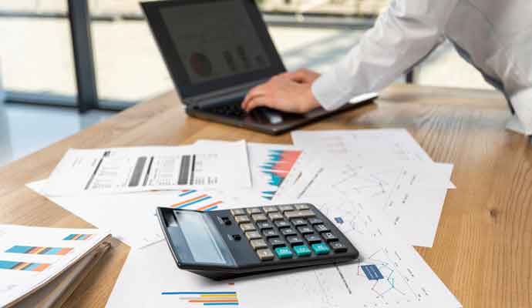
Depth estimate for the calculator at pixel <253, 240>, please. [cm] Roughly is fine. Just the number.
89
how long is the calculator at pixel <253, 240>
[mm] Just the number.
196
